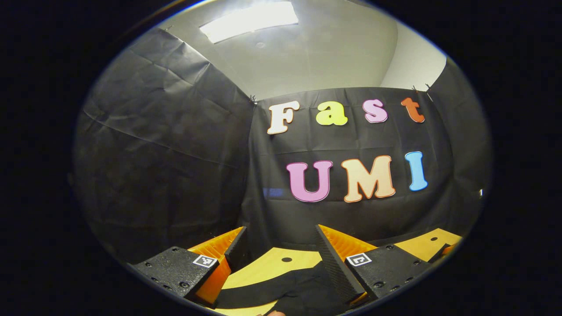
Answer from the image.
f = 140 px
Question: Depth reading at the spot at pixel 264,168? Reply in plain English.
Answer: Looks like 1053 mm.

Question: The spot at pixel 239,100 and the spot at pixel 239,69: which of them is farther from the lens? Reply in plain English.
Answer: The spot at pixel 239,69 is the more distant one.

Question: How far does the spot at pixel 323,210 lie from the point of view of this shot? Reply in plain English.
Answer: It's 784 mm away.

Question: How far into the scene is the spot at pixel 243,146, counting from the camera? Reply in plain English.
Answer: 1053 mm or so.

